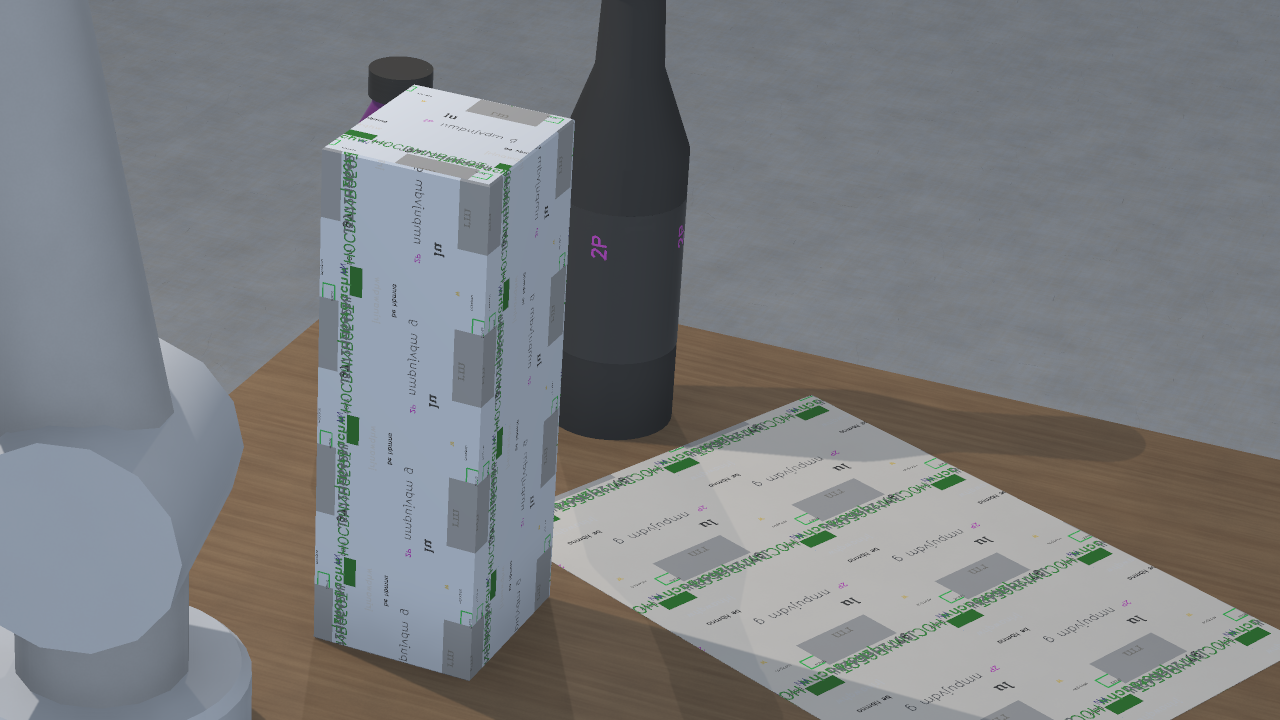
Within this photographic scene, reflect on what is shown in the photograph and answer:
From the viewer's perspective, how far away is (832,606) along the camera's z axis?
1435mm

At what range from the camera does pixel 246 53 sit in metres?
3.65

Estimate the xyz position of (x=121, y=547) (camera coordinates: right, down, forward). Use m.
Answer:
(-0.190, 0.069, 1.215)

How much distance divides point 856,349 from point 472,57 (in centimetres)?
79.2

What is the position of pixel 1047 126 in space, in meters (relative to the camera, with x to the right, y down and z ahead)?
(0.441, -0.253, 3.594)

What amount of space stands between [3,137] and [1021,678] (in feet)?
1.61

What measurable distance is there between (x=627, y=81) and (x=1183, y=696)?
14.59 inches

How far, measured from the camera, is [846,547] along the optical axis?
1.48 meters

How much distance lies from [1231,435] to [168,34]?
1.35 metres

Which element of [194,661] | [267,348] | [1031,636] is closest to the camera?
[194,661]

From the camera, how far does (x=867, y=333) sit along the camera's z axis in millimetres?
3101

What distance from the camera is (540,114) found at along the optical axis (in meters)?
1.33

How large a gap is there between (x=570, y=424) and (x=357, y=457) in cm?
23.9

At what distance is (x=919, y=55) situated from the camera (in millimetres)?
3766

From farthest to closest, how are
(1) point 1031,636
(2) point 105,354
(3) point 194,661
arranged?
(1) point 1031,636 → (3) point 194,661 → (2) point 105,354

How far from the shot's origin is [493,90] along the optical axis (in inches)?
141.51

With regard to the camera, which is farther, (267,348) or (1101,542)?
(267,348)

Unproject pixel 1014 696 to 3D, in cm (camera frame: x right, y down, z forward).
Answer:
(15.5, 14.0, 137.7)

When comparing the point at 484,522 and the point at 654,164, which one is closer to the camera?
the point at 484,522

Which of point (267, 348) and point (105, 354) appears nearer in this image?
point (105, 354)

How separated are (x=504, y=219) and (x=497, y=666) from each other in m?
0.20

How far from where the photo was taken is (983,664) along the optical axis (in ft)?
4.59

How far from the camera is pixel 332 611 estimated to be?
54.22 inches
